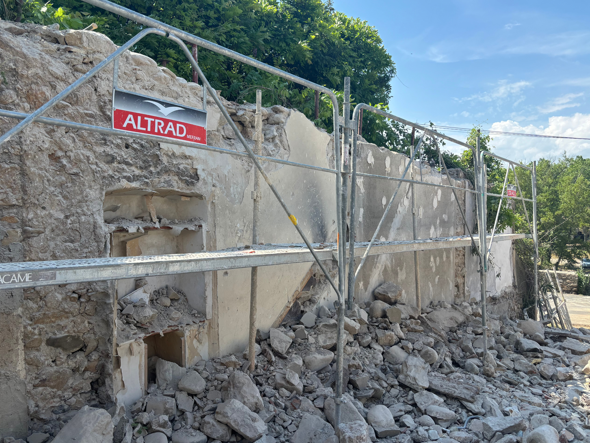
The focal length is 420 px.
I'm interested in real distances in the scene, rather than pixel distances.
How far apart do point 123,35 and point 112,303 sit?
18.3 ft

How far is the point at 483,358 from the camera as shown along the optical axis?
5454 mm

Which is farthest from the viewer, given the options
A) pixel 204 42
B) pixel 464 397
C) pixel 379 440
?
pixel 464 397

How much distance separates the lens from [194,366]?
368 centimetres

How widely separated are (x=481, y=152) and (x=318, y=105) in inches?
91.9

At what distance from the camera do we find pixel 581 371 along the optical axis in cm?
576

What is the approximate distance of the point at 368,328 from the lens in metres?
5.07

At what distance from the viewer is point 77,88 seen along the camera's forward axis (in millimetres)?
3188

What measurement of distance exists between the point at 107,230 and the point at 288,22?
8.40m

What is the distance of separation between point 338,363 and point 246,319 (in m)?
1.06

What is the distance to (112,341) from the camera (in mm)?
3144

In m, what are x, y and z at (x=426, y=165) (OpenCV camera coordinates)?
(2.44, -1.04, 7.85)

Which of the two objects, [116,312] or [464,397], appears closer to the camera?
[116,312]

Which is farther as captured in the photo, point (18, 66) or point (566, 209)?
point (566, 209)

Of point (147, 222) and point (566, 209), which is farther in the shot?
point (566, 209)

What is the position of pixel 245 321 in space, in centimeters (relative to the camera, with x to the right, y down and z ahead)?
(-49, 99, 417)

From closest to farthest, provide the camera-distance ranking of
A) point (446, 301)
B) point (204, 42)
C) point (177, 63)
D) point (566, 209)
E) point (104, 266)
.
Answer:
1. point (104, 266)
2. point (204, 42)
3. point (177, 63)
4. point (446, 301)
5. point (566, 209)

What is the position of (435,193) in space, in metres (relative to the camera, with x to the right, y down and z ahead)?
(2.57, -0.52, 7.72)

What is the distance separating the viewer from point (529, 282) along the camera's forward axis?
436 inches

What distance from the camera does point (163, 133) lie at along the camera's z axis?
8.98 feet

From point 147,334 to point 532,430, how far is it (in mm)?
3331

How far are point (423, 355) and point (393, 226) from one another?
2.22m

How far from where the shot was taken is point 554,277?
46.4ft
